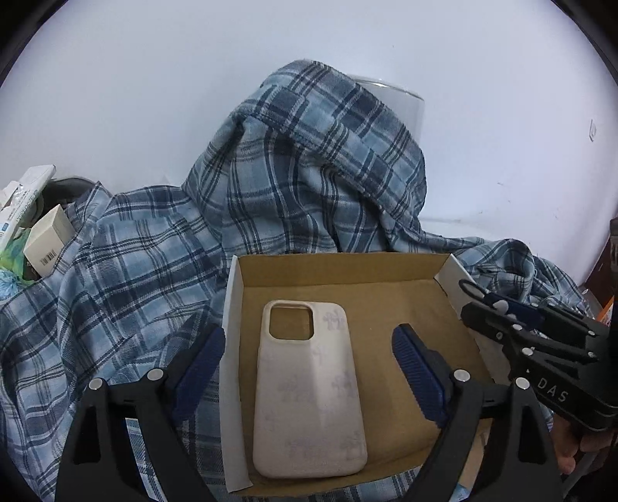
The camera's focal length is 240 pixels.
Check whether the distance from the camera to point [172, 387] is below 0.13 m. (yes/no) yes
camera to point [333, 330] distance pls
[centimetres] 19.1 cm
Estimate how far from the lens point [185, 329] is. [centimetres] 15.9 cm
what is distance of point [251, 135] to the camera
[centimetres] 15.2 cm
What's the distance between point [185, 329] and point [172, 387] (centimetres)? 11.0 cm
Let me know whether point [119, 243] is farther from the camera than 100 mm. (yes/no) yes
